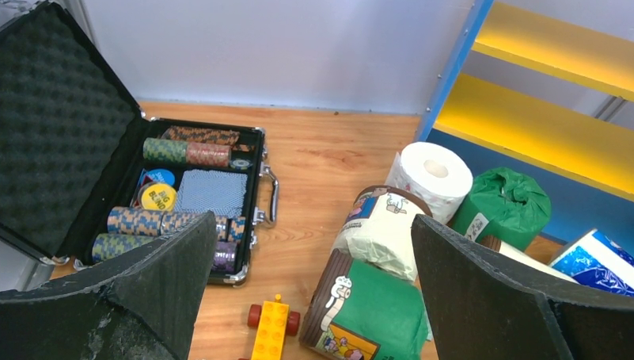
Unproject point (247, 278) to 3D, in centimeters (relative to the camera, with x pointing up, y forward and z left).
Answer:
(-13.4, 46.5, 9.5)

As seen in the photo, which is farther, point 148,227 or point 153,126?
point 153,126

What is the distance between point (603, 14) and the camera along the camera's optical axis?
695 millimetres

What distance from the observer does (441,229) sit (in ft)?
0.40

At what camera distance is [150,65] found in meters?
0.67

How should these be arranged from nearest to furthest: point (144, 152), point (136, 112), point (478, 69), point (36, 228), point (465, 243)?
point (465, 243) → point (36, 228) → point (144, 152) → point (136, 112) → point (478, 69)

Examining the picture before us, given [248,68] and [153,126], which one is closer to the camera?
[153,126]

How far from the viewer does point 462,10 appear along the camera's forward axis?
645 mm

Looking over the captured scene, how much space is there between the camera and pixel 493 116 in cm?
57.0

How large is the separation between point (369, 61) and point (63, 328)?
72.1 centimetres

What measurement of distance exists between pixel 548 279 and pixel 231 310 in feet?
1.35

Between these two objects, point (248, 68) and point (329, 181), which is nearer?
point (329, 181)

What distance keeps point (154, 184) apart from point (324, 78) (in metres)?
0.40

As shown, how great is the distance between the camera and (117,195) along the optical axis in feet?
1.59

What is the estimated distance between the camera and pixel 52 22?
17.96 inches

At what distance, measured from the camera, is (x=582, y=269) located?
1.485ft

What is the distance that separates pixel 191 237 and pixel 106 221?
41.2 cm

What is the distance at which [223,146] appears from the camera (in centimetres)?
57.3

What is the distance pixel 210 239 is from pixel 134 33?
0.63 meters

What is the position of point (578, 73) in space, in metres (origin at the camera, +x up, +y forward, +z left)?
(0.132, 0.420, -0.325)

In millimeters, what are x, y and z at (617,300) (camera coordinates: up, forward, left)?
(-22, 63, -56)

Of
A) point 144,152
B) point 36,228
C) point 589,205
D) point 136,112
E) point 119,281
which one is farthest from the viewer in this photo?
point 589,205

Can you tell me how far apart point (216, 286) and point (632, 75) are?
0.61 meters
